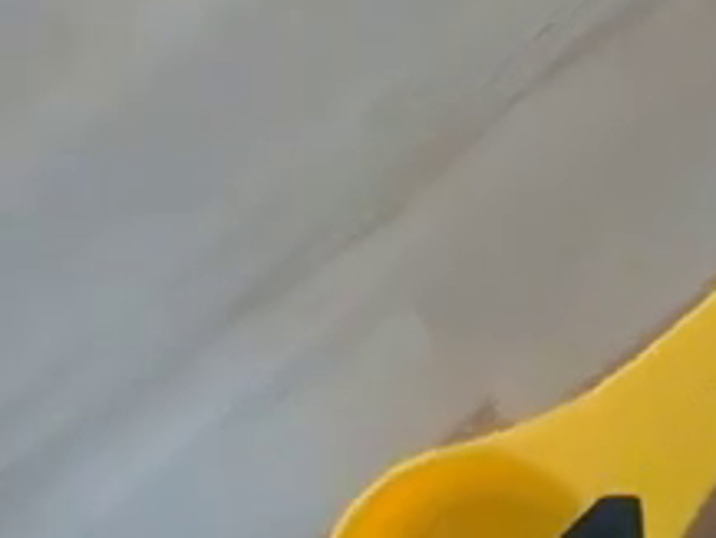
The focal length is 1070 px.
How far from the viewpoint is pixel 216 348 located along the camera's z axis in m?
0.29

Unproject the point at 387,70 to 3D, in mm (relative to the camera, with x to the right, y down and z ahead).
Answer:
(9, -51, 288)

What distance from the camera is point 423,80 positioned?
0.29 m

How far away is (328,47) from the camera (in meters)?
0.29

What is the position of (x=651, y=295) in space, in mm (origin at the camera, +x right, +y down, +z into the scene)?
(76, 6, 271)

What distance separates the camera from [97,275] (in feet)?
0.97

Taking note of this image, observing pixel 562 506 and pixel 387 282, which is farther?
pixel 387 282

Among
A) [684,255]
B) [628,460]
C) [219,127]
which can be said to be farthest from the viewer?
[219,127]

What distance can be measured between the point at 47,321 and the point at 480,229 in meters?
0.11

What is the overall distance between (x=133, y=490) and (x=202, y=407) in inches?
1.07

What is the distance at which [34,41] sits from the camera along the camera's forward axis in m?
0.30

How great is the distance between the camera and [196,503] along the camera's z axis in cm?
28.6

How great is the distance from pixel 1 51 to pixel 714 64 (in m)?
0.18

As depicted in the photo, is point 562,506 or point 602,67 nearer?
point 562,506

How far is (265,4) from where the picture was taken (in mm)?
295

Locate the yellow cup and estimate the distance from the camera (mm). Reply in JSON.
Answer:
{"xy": [526, 503], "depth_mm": 237}

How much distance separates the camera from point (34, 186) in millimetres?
301
